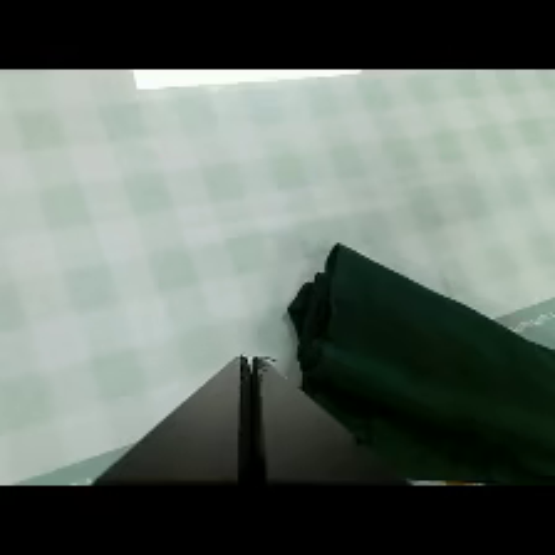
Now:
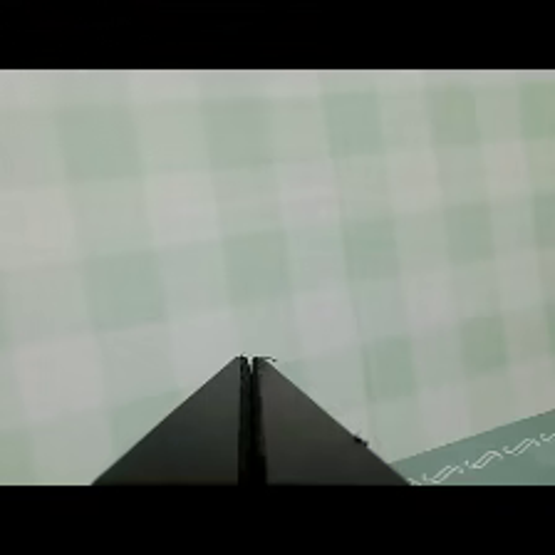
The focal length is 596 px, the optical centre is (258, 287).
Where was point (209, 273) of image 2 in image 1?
[53, 298]
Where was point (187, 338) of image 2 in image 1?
[41, 342]
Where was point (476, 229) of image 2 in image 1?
[254, 251]
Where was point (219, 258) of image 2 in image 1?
[59, 288]
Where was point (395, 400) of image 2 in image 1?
[208, 373]
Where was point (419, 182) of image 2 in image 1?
[203, 225]
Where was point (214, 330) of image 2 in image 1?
[60, 335]
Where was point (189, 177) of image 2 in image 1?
[33, 239]
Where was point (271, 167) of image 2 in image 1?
[91, 227]
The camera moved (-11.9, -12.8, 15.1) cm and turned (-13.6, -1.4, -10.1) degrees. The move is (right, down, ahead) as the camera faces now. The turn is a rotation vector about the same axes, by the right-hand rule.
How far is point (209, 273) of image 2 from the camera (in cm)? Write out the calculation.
In image 1: (53, 298)
Lens distortion: small
With the camera's turn undone = (53, 298) rotated by (13.6, 1.4, 10.1) degrees = (77, 119)
Parallax in y = 119 - 273 = -154 px
Pixels from centre = 119 - 287 = -168 px
Depth = (focal length * move down - pixels from centre * move ahead) / parallax = (596 * (-12.8) - (-168) * 15.1) / (-154) = (-7628.8 - (-2536.8)) / (-154) = -5092 / (-154) = 33.1 cm
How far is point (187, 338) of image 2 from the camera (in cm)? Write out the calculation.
In image 1: (41, 342)
Lens distortion: small
With the camera's turn undone = (41, 342) rotated by (13.6, 1.4, 10.1) degrees = (61, 163)
Parallax in y = 163 - 338 = -175 px
Pixels from centre = 163 - 287 = -124 px
Depth = (focal length * move down - pixels from centre * move ahead) / parallax = (596 * (-12.8) - (-124) * 15.1) / (-175) = (-7628.8 - (-1872.4)) / (-175) = -5756.4 / (-175) = 32.9 cm
